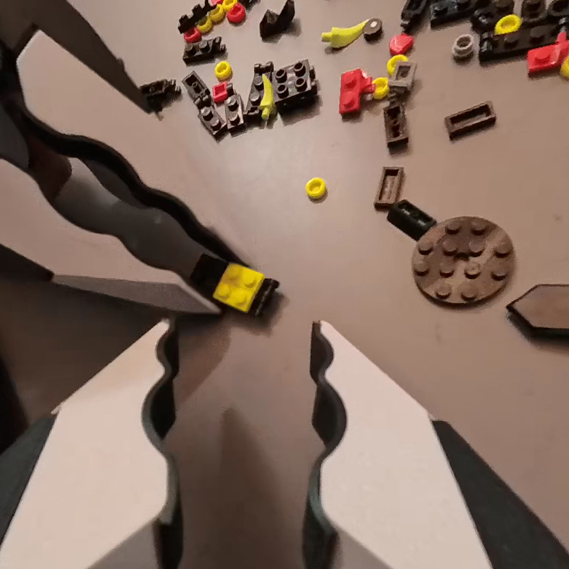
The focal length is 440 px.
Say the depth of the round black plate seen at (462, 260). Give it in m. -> The round black plate seen at (462, 260) sits about 0.162 meters away.
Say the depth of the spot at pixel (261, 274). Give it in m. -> The spot at pixel (261, 274) sits about 0.173 meters away.
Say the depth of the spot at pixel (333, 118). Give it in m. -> The spot at pixel (333, 118) sits about 0.203 meters away.
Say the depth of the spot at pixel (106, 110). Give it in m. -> The spot at pixel (106, 110) sits about 0.156 meters away.
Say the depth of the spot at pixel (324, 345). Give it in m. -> The spot at pixel (324, 345) sits about 0.120 meters away.
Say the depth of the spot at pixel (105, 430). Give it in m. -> The spot at pixel (105, 430) sits about 0.081 meters away.
